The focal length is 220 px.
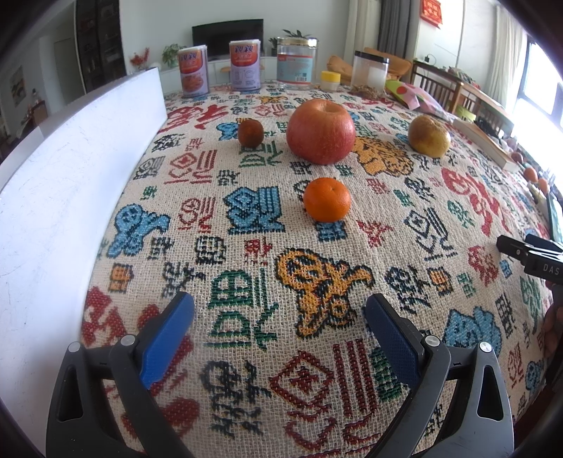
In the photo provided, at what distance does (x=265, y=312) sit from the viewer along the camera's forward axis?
115mm

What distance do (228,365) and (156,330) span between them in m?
0.04

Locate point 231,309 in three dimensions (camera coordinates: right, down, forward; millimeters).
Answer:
(-26, 43, 115)

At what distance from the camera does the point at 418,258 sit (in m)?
0.14

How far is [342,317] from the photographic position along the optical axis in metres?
0.11

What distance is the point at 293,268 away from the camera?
13.2 cm

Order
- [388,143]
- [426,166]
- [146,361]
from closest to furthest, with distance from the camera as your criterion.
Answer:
[146,361] < [426,166] < [388,143]

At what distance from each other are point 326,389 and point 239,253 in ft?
0.32

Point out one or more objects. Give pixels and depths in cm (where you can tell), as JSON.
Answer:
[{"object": "white board", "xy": [53, 197]}, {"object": "yellow-brown apple", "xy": [429, 136], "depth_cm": 21.1}, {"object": "woven tablecloth", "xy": [246, 247], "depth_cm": 14.2}, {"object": "red apple", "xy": [320, 131], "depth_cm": 17.1}, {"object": "small dark brown fruit", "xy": [251, 132], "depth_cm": 20.6}]

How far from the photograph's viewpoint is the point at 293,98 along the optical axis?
35.2 centimetres

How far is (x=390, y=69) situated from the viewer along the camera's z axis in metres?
1.53

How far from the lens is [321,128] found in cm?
17.0

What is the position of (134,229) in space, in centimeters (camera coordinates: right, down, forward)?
(-11.7, -0.3, 14.8)

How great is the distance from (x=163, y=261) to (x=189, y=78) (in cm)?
42.3

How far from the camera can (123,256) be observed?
0.433ft

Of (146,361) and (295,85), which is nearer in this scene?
(146,361)

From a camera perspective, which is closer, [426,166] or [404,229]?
[404,229]

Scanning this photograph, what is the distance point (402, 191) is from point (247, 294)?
0.562ft
